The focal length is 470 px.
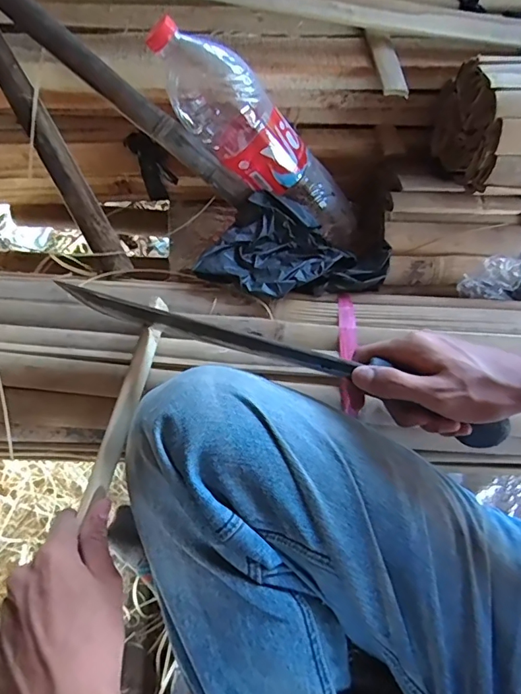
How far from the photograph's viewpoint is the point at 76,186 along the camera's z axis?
50.2 cm

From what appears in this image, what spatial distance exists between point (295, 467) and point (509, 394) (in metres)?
0.165

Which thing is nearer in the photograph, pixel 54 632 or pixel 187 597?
pixel 54 632

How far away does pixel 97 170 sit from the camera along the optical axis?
601mm

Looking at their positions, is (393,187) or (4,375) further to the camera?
(393,187)

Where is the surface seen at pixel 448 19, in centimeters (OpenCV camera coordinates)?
(20.7, -36.1, 51.7)

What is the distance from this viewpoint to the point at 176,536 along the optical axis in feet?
1.106

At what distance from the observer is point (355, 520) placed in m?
0.349

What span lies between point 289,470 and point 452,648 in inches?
7.38

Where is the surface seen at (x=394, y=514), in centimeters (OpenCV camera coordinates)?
(10.4, 12.9, 35.7)

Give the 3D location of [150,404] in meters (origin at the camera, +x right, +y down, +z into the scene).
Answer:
(-0.080, 0.042, 0.345)

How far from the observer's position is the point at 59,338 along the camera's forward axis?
1.506 ft

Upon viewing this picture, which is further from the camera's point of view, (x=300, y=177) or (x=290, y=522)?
(x=300, y=177)

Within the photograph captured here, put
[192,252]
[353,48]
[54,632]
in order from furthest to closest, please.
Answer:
[192,252]
[353,48]
[54,632]

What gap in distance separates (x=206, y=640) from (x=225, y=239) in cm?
37.1

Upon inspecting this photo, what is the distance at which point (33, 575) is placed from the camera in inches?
12.74

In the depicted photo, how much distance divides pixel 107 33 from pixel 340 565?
573mm

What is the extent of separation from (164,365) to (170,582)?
0.192 m

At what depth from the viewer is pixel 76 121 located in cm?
56.2

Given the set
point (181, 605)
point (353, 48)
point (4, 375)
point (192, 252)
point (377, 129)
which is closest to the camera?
point (181, 605)

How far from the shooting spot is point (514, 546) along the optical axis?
391 mm

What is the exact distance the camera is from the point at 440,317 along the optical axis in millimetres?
483

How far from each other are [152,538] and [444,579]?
0.227 metres
